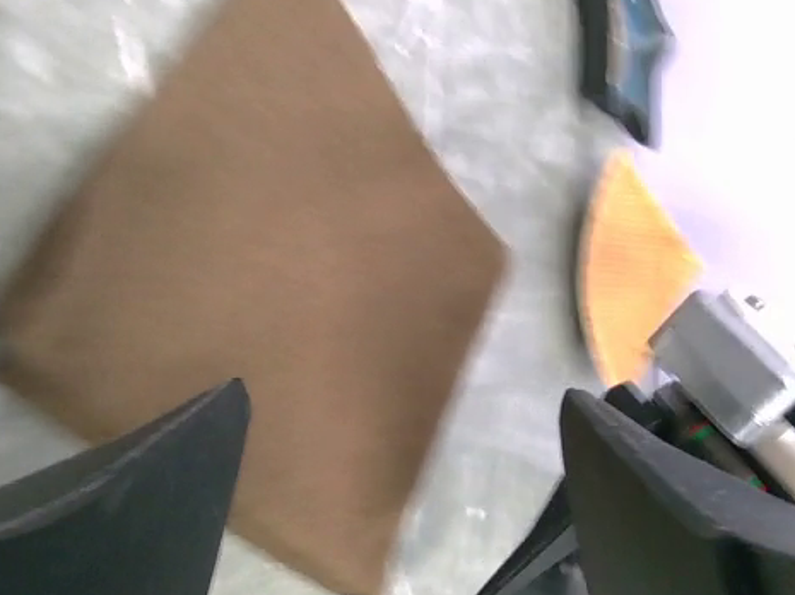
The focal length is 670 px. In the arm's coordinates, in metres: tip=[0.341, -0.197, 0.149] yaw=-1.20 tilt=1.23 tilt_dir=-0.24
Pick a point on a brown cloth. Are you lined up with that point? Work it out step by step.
Brown cloth: at (270, 231)
Spot straight below the gripper: (60, 369)
Offset right in the image ≈ 0.093 m
Offset up in the image ≈ 0.057 m
Image right, in the arm's axes = (cos(yaw), sin(yaw)) = (cos(-1.20), sin(-1.20)) = (0.362, -0.932)
Image up, in the arm's axes = (-sin(yaw), cos(yaw)) = (0.932, 0.362)
Move = offset right · image right + offset up · image up = 0.093 · (0.362, -0.932) + 0.057 · (0.932, 0.362) = (0.087, -0.066) m
Target = tip + move = (0.341, -0.197) + (0.087, -0.066) = (0.428, -0.263) m
Distance to move = √(0.087² + (-0.066)²) = 0.109 m
Lined up (within 0.02 m)? 0.109 ≥ 0.02, so no
